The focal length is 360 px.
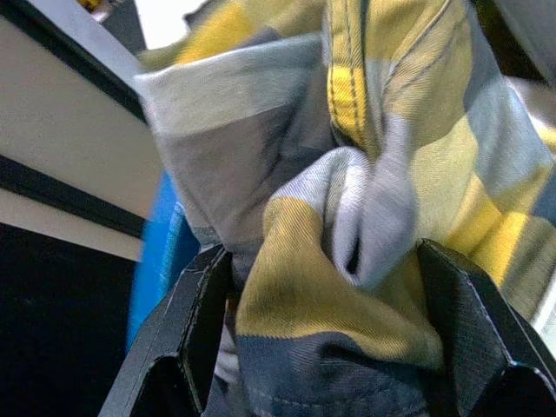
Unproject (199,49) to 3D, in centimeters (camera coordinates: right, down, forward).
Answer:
(-2.2, -4.3, 9.6)

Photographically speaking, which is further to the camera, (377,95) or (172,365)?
(377,95)

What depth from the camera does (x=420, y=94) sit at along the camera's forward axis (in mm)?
88

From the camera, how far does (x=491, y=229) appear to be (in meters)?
0.113

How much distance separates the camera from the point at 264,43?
94 mm

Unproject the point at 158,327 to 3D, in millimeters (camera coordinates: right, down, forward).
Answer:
(-26, 25, 74)

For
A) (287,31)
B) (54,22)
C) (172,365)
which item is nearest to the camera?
(172,365)

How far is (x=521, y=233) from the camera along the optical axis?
4.26 inches

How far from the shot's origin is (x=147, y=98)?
0.294 ft

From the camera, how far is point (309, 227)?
0.270 ft

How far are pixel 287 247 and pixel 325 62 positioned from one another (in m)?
0.051

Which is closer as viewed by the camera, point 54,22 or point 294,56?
point 294,56

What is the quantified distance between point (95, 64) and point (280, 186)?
82.5 centimetres

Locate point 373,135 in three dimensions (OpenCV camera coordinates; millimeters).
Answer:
(24, -19, 94)

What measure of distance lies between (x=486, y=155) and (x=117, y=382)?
0.374 feet

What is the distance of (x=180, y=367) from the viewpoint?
2.71 inches

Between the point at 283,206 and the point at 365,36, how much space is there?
0.152 ft

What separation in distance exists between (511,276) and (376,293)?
0.163ft

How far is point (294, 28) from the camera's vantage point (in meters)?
0.091

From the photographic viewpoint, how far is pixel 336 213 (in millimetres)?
86

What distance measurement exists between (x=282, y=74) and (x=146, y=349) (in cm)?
7.4

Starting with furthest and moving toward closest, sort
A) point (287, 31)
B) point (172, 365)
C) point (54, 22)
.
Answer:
point (54, 22), point (287, 31), point (172, 365)

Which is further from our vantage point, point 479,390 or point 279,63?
point 279,63
